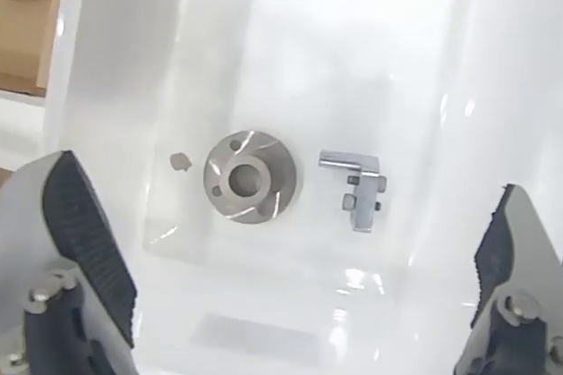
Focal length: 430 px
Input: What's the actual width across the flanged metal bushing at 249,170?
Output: 2.1 in wide.
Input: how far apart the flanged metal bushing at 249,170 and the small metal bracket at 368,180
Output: Roughly 2.7 in in a straight line.
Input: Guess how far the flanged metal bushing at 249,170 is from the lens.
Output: Estimated at 9.7 in.
